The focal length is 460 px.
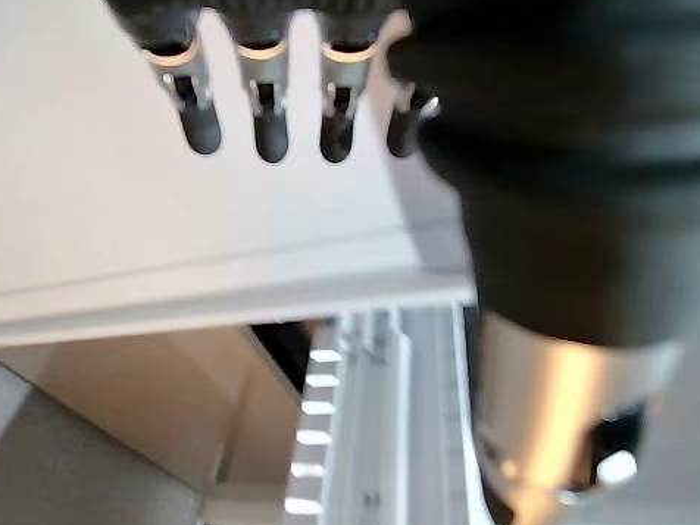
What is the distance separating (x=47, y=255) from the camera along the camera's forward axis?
1.345 ft

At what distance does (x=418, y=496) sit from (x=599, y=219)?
306 millimetres

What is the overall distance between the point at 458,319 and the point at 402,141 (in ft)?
0.876

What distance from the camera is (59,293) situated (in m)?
0.452

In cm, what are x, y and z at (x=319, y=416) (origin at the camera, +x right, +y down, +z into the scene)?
(-2.7, 13.5, 39.3)

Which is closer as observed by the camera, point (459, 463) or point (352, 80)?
point (352, 80)

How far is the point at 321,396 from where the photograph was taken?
40.9cm

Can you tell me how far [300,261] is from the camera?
1.233ft

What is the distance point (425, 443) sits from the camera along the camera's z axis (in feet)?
1.117

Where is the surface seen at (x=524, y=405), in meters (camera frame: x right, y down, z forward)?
(0.030, 0.025, 0.080)

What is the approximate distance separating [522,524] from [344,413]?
295mm

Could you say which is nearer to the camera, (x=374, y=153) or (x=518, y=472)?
(x=518, y=472)

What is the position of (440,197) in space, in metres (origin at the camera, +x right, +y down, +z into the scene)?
(0.059, -0.043, 0.314)

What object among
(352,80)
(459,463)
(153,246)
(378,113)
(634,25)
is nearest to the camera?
(634,25)

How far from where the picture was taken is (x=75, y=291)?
1.465 feet

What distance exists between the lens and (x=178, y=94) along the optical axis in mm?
133

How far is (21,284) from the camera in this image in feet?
1.475

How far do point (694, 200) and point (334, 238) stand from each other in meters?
0.303

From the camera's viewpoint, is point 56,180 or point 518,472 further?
point 56,180

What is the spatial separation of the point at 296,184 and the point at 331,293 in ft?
0.334

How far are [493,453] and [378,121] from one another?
22.6 centimetres

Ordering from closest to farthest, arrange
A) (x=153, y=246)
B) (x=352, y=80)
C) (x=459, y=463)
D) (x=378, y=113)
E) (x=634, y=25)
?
1. (x=634, y=25)
2. (x=352, y=80)
3. (x=378, y=113)
4. (x=459, y=463)
5. (x=153, y=246)

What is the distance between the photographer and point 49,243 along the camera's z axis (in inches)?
15.64
